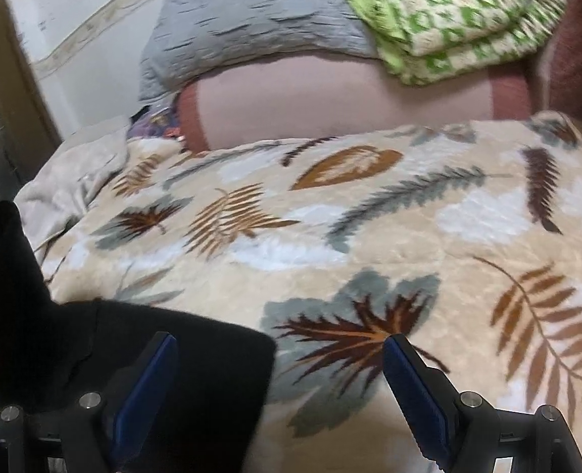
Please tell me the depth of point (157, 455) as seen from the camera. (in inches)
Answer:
5.6
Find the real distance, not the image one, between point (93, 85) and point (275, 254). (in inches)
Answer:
48.5
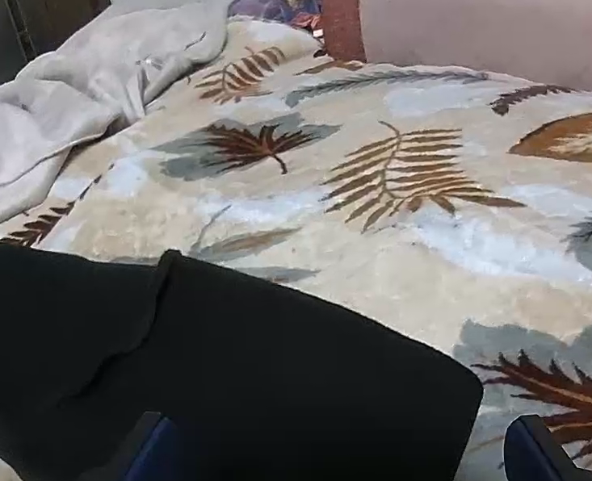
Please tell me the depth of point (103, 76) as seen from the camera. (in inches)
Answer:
23.8
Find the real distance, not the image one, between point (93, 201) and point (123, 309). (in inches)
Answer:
7.1
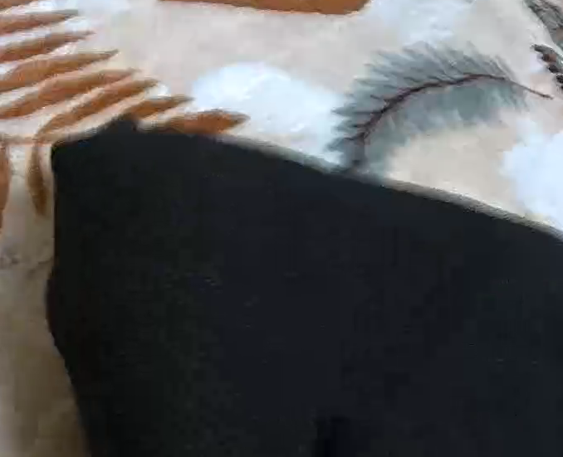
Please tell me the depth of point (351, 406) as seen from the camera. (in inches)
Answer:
4.9
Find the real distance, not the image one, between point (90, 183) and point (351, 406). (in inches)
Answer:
3.5
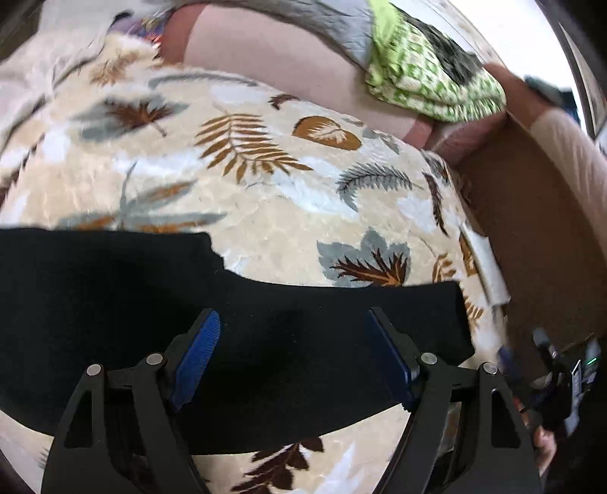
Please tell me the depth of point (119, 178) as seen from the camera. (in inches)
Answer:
6.8
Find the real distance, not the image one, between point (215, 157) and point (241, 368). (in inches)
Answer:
8.3
